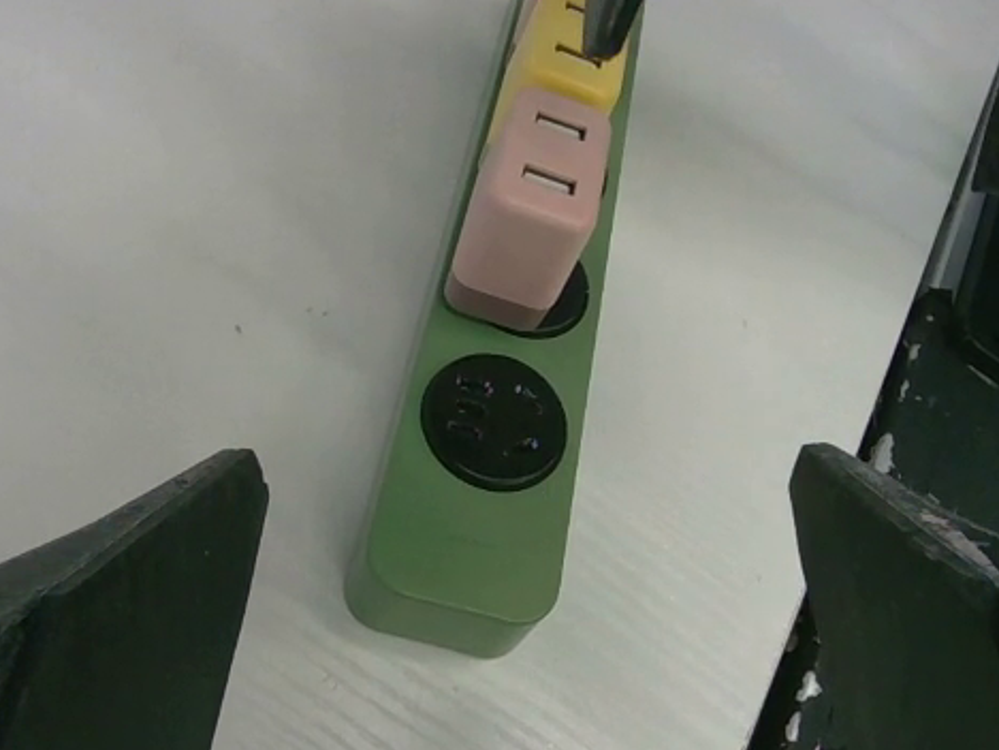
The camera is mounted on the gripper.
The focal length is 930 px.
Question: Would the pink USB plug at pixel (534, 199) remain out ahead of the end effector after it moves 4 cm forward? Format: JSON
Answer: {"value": true}

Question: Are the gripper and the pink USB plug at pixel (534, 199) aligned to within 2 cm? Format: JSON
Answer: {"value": true}

